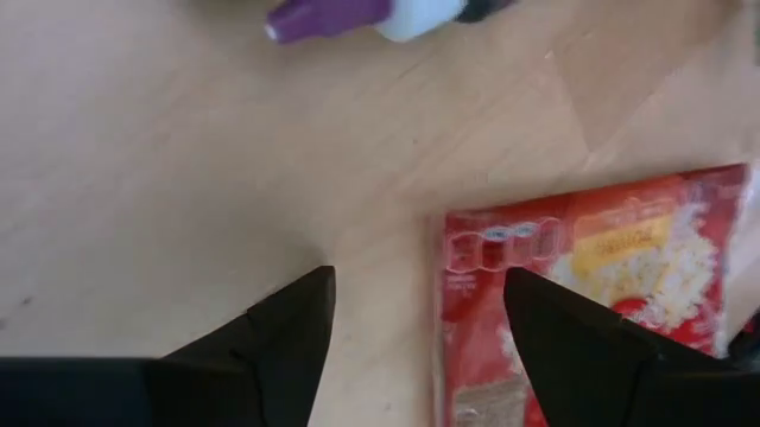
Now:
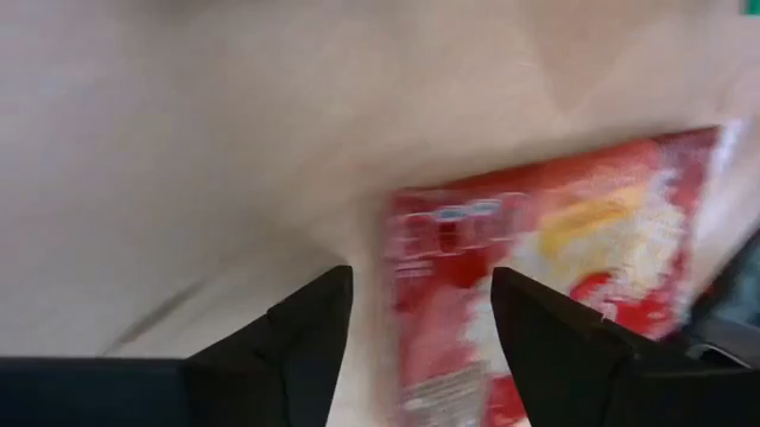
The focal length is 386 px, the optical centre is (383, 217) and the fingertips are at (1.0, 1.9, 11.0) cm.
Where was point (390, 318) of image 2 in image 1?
[439, 328]
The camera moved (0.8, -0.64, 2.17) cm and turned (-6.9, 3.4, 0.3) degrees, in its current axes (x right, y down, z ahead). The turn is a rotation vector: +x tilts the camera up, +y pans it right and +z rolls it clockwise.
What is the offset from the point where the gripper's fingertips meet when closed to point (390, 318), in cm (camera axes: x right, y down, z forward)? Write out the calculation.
Same point in image 1: (439, 328)
Lens distortion: small
Without the rotation = (439, 328) rotated by (6.9, -3.4, -0.3) degrees = (415, 278)
Shift in y = 278 − 318 = -40 px
Pixels from centre = 278 − 217 = 61 px
Depth = (focal length × move down − pixels from centre × move ahead) ÷ shift = (386 × (-0.64) − 61 × 2.17) ÷ (-40) = (-247.04 − 132.37) ÷ (-40) = -379.41 ÷ (-40) = 9.5 cm
Right of the camera = (x − centre x) × depth ÷ focal length = (390 − 383) × 9.5 ÷ 386 = 0.2 cm
Down from the camera = (y − centre y) × depth ÷ focal length = (318 − 217) × 9.5 ÷ 386 = 2.5 cm
Offset = (right, down, depth) − fingertips = (0.2, 2.5, 9.5) − (1.0, 1.9, 11.0) = (-0.8, 0.6, -1.5) cm
Is that point where the fingertips would close? yes
